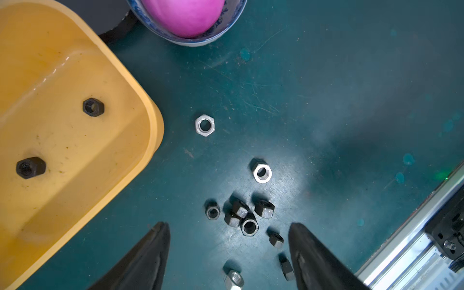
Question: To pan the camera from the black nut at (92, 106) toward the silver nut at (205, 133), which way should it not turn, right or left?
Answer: left

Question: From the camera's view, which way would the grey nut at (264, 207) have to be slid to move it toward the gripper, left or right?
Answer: left

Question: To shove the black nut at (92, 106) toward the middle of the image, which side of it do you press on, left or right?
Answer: left

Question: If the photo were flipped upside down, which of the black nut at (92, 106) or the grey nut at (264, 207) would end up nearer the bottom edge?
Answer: the black nut

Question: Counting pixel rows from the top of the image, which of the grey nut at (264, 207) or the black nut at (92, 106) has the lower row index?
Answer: the black nut

